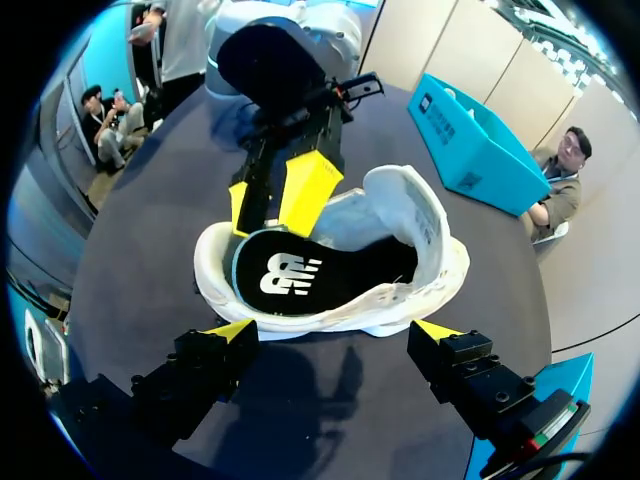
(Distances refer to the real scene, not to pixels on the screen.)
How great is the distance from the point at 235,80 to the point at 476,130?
36.6 centimetres

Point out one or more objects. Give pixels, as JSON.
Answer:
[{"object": "shoe", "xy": [420, 225]}]

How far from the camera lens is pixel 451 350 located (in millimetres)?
63

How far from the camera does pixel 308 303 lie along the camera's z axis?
0.156 m

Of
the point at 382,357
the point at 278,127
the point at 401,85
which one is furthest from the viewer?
the point at 401,85

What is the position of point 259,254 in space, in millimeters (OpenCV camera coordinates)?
(-52, 6, 140)

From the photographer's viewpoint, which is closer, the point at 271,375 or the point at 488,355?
the point at 488,355

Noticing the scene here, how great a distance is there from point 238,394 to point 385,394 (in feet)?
0.509

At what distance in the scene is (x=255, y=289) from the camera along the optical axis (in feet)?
0.432

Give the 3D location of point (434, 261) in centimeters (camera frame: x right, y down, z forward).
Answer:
(5.0, 0.8, 9.6)

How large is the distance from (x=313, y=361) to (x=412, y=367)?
11.5cm

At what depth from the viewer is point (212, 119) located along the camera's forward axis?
329mm

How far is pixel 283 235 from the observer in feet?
0.506

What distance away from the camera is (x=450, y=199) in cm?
35.2

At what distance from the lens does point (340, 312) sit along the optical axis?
0.124 m

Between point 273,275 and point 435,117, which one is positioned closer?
point 273,275

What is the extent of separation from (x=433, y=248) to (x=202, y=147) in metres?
0.381

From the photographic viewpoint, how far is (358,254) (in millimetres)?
185
